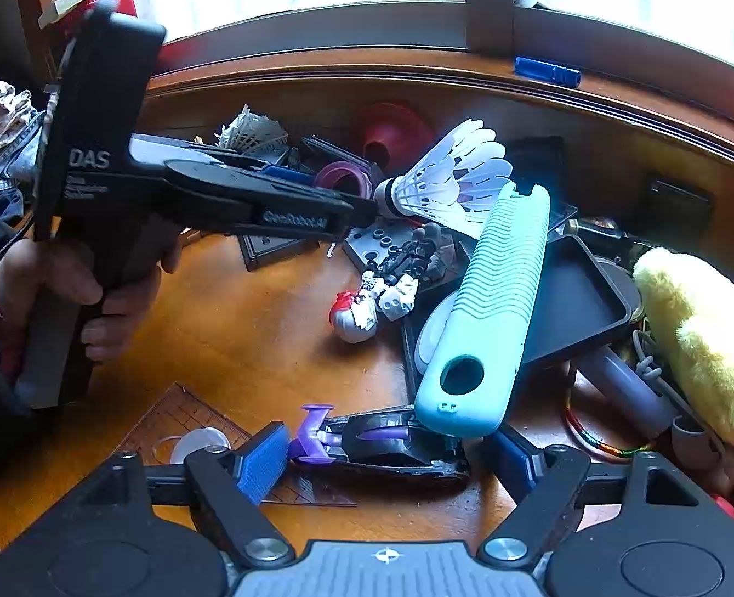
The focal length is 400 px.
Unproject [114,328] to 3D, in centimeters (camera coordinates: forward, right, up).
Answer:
(16.4, -11.8, -1.1)

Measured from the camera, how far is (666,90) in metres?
0.234

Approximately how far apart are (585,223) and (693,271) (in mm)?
85

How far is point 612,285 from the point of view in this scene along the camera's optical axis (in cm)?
15.1

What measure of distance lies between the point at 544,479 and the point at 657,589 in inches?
1.57

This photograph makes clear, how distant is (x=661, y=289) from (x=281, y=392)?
0.589 feet

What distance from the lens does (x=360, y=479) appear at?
0.505 feet

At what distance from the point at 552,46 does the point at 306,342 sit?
30.5 cm

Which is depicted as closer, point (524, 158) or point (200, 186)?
point (200, 186)

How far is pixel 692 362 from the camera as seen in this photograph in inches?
4.71

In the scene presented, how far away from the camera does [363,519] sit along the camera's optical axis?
0.463 ft

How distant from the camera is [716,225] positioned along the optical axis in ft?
0.625

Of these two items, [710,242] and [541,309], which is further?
[710,242]

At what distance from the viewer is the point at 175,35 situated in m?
0.628

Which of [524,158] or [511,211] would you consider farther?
[524,158]

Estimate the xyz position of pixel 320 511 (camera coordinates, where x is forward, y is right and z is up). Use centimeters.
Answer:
(14.5, -1.9, -8.3)

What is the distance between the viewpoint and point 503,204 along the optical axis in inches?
7.56

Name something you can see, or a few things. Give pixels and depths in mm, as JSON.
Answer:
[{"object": "yellow plush toy", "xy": [707, 345], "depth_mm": 114}, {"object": "wooden desk", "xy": [252, 334], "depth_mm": 220}]
